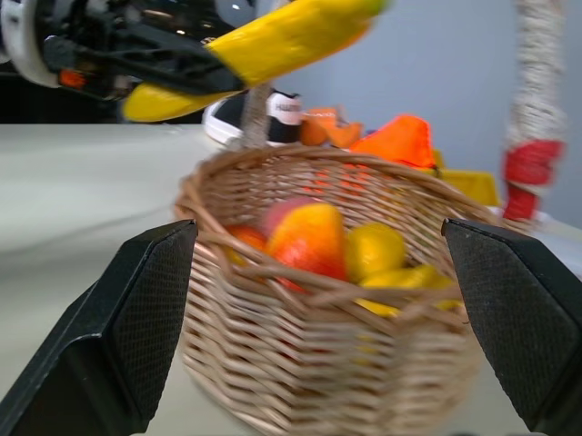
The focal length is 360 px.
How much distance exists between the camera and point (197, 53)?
187 mm

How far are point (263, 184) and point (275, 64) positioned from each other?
0.118 metres

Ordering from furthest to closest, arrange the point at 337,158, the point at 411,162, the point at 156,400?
the point at 411,162 → the point at 337,158 → the point at 156,400

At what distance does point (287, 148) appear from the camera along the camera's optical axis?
0.303 meters

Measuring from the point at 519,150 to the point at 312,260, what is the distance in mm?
117

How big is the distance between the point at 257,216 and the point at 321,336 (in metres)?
0.157

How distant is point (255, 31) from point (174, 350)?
16.9cm

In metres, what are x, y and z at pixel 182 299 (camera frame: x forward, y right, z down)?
(0.086, -0.025, 0.020)

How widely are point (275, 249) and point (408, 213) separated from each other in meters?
0.126

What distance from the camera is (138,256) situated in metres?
0.070

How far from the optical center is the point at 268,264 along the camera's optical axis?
0.491ft

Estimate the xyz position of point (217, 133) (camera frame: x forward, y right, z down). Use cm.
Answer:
(63.2, -12.2, -14.9)

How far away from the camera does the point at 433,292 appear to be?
145 mm

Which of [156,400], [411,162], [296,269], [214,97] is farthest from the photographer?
[411,162]

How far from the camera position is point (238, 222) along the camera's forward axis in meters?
0.280

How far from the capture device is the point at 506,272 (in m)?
0.075

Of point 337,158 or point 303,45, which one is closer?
point 303,45

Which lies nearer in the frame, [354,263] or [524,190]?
[524,190]

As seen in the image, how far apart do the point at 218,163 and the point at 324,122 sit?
1.411 ft

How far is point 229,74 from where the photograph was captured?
19.3cm

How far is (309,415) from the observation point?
166 mm

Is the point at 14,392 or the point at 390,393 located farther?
the point at 390,393

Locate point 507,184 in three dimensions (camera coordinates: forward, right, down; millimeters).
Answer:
(165, 102, -15)
